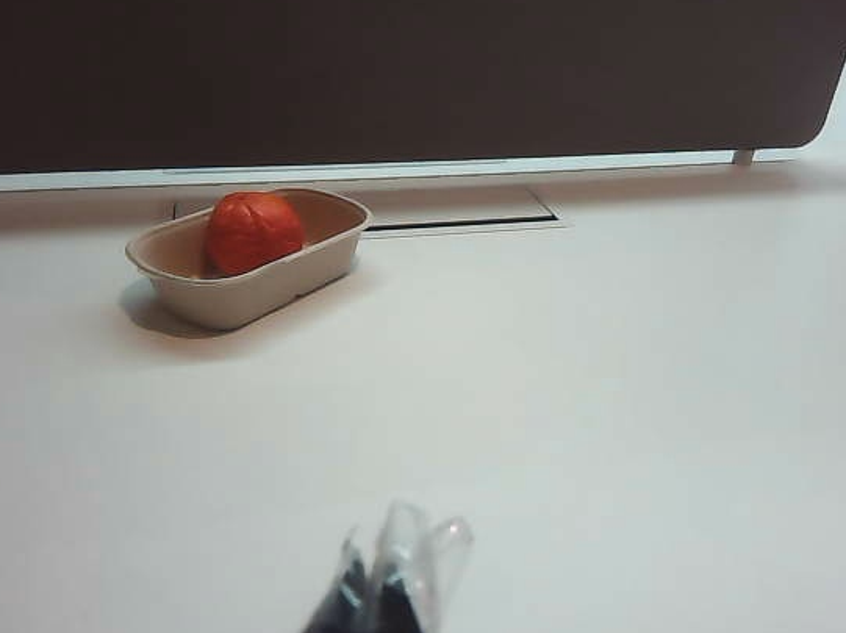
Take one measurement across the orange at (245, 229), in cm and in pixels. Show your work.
Actual size: about 7.6 cm
Endpoints: (201, 248), (294, 210)
Apparent size = sqrt((294 - 201)^2 + (248 - 210)^2) = 100 px
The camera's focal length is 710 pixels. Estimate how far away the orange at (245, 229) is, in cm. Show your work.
Distance from the camera = focal length * actual size / apparent size = 710 * 7.6 / 100 = 54.0 cm
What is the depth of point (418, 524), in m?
0.363
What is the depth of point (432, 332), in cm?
52.4
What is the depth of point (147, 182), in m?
0.742
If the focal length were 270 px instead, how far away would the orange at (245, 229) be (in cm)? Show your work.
Distance from the camera = focal length * actual size / apparent size = 270 * 7.6 / 100 = 20.5 cm
